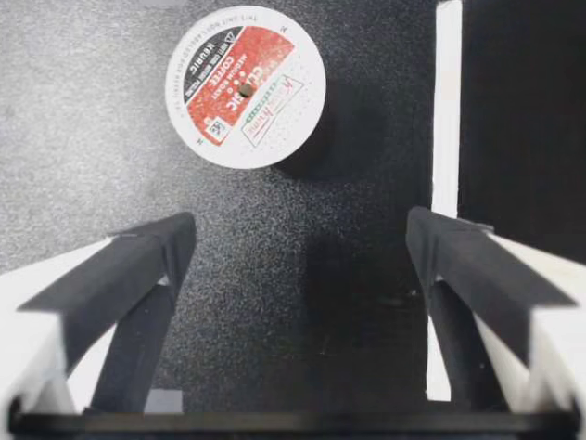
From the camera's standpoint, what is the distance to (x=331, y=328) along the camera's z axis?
0.731 ft

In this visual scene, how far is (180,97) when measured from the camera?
18.5 cm

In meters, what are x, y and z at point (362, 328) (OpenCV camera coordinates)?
(0.026, 0.041, 0.222)

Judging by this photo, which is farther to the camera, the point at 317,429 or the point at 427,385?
the point at 427,385

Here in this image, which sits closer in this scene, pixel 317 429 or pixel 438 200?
pixel 317 429

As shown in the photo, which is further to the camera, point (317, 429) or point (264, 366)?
point (264, 366)

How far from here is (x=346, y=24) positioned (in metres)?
0.220

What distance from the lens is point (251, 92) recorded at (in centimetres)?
18.5

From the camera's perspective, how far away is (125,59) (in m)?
0.228

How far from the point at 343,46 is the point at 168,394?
0.149 m

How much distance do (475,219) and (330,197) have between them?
5.4 centimetres

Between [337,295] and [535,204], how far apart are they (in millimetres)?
79

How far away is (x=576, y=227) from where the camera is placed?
0.214 m

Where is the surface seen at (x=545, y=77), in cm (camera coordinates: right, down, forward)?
(9.1, -5.2, 21.4)

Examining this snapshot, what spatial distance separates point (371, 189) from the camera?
220 millimetres

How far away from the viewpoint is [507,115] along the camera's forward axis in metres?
0.216

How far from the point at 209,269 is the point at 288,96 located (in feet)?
0.257

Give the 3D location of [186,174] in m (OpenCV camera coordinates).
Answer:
(-0.041, -0.018, 0.227)

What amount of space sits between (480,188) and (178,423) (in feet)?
0.587

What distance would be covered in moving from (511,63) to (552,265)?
151mm

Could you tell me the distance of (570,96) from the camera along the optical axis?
0.700ft
